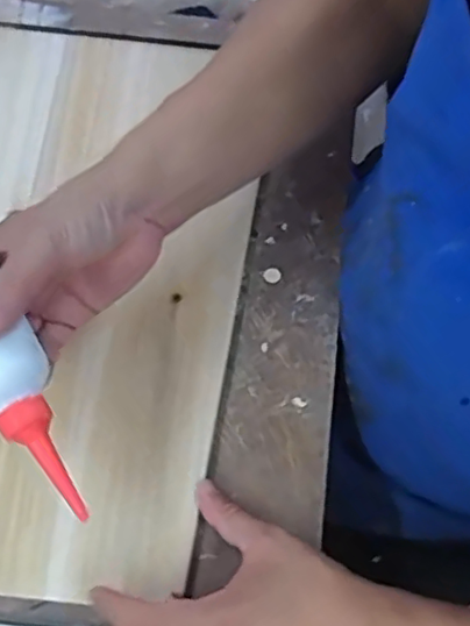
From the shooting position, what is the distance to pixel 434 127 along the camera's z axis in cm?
33.4

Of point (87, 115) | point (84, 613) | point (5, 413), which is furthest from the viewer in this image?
point (87, 115)

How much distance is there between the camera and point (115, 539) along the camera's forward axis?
1.441 feet

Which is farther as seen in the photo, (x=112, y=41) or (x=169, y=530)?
(x=112, y=41)

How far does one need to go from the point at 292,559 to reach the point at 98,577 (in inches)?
4.97

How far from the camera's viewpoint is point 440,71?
1.031 feet

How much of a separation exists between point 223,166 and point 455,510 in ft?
1.044

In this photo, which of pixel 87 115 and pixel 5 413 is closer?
pixel 5 413

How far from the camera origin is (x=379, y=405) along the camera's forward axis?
0.470 metres

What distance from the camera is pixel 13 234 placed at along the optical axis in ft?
1.332

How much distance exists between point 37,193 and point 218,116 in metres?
0.179

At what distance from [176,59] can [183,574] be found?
1.300ft

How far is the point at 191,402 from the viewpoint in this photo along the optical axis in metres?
0.478

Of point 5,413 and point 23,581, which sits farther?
point 23,581

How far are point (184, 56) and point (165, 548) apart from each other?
0.383m

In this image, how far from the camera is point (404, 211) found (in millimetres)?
382

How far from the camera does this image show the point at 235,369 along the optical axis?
0.488 m

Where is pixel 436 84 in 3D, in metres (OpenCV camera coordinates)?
(0.096, -0.108, 0.322)

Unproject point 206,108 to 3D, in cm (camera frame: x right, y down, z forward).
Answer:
(-1.6, -12.3, 42.1)

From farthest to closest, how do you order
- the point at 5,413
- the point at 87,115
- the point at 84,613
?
the point at 87,115
the point at 84,613
the point at 5,413

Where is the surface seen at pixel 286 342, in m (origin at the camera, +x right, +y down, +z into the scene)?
(0.039, 0.023, 0.494)

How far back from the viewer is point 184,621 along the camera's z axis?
373mm
